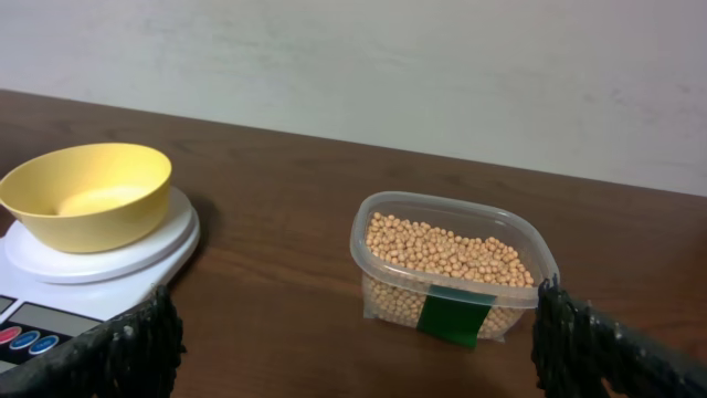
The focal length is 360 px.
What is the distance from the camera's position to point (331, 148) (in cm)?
57.5

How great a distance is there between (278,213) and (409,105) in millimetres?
285

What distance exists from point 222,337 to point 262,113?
0.419 metres

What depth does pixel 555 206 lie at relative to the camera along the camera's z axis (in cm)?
47.8

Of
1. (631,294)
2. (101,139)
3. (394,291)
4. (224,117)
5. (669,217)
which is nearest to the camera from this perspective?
(394,291)

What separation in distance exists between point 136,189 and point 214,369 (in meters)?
0.181

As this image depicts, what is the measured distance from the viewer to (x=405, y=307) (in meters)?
0.270

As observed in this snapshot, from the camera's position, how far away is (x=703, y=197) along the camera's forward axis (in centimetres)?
53.6

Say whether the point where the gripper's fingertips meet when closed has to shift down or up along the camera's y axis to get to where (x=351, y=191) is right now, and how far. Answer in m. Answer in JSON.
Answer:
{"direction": "up", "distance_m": 0.042}

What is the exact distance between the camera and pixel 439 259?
0.270m

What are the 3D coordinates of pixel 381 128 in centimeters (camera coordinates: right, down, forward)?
(5.2, -11.2, 59.1)

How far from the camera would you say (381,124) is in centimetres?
58.8

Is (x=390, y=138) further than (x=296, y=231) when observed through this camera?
Yes

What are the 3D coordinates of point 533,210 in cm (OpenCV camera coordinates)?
(23.8, 1.8, 46.6)

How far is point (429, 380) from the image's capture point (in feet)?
0.837

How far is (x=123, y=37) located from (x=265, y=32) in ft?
0.786

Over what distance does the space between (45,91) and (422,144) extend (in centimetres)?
67.6

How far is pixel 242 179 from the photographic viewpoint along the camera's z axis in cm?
47.2

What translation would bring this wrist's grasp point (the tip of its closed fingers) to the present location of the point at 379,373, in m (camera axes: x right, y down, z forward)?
(0.021, 0.092, 0.163)

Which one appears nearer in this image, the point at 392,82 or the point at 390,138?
the point at 392,82

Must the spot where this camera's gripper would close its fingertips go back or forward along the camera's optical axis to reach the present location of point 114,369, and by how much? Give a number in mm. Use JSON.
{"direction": "back", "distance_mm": 24}

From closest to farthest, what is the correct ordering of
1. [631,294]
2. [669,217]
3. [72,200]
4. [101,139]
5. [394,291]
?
1. [394,291]
2. [72,200]
3. [631,294]
4. [669,217]
5. [101,139]

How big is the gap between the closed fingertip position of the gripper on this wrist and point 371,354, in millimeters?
195

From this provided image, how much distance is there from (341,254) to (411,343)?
11.5 cm

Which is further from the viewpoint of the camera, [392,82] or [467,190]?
[392,82]

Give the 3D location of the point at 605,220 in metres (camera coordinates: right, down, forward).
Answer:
(0.330, 0.030, 0.459)

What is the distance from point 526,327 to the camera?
30.1 centimetres
